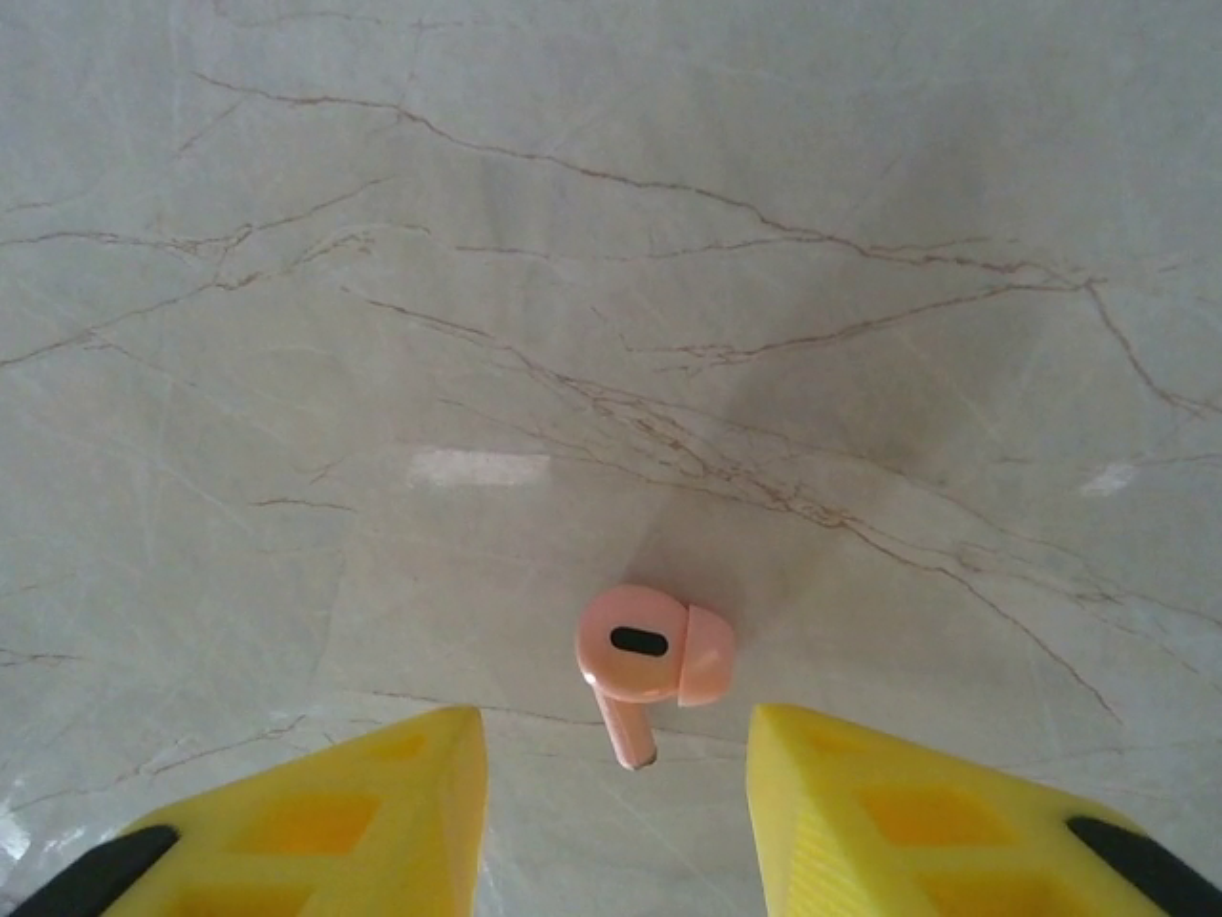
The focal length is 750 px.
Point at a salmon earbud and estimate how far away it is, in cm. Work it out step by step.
Position in the image: (646, 658)
Opposite edges: (595, 691), (731, 632)
Span in pixels = √((731 − 595)² + (691 − 632)²) = 148 px
Actual span ≈ 2.0 cm
Depth = focal length × actual span / span in pixels = 750 × 2.0 / 148 = 10.1 cm
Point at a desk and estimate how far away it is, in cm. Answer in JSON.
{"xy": [573, 289], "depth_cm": 9.1}
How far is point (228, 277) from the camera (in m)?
0.103
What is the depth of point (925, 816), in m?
0.070
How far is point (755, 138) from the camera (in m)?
0.079
